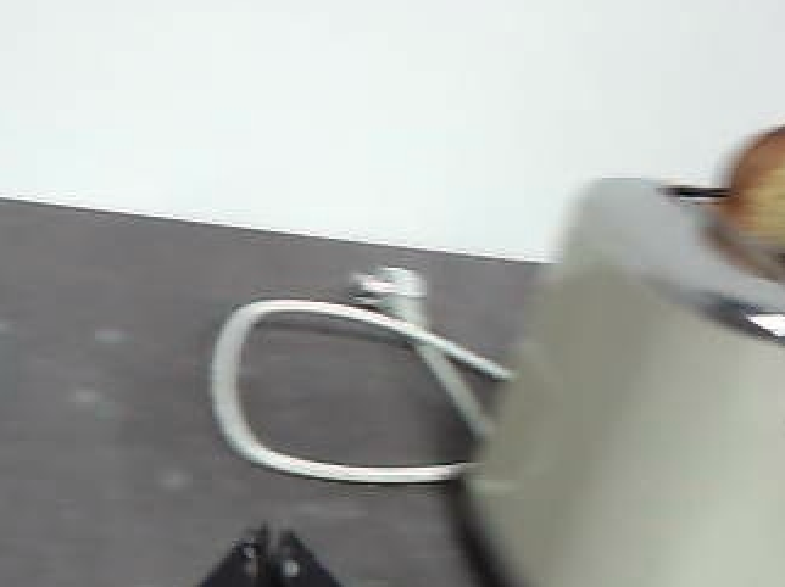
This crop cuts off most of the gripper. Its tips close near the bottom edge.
Measured at the fingertips, my distance to the toaster at (752, 483) is 316 mm.
